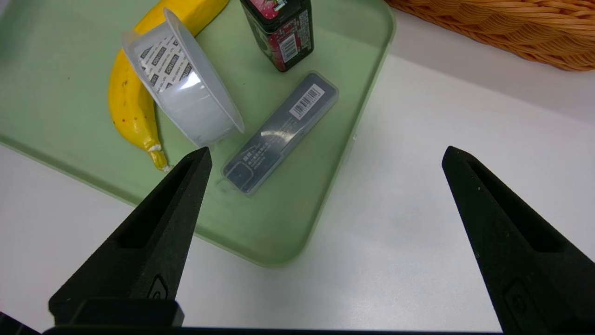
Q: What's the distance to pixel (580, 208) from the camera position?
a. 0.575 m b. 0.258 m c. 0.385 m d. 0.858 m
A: b.
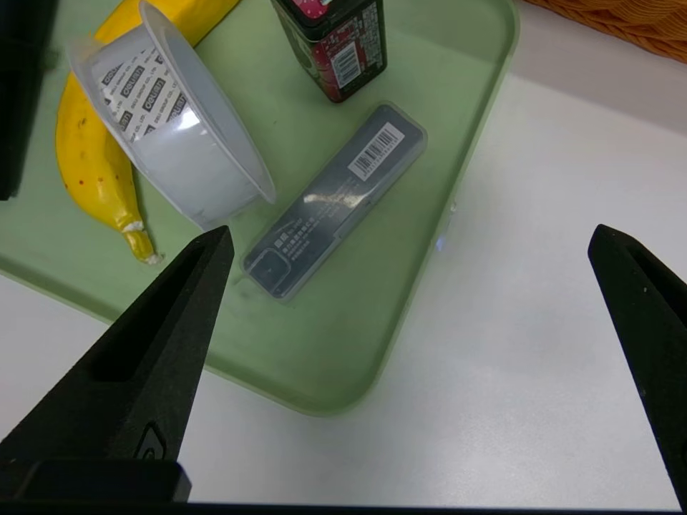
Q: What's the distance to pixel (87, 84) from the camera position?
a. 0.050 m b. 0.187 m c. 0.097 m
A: b.
